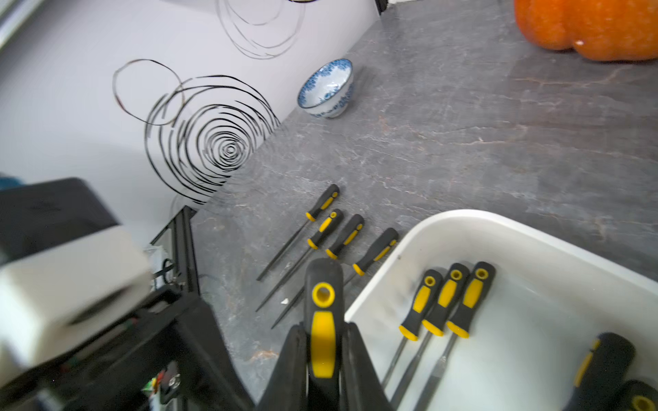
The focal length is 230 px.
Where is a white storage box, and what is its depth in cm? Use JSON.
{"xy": [563, 296], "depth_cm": 16.3}
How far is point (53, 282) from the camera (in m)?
0.066
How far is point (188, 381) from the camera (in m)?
0.147
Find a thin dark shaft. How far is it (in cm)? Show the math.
Position in the image: (298, 232)
Endpoints: (257, 280), (308, 219)
Span in pixels = √((308 - 257)² + (280 - 219)²) = 80 px
Actual span ≈ 11.3 cm
Distance = focal length × actual span / span in pixels = 230 × 11.3 / 80 = 32.5 cm
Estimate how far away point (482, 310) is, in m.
0.191
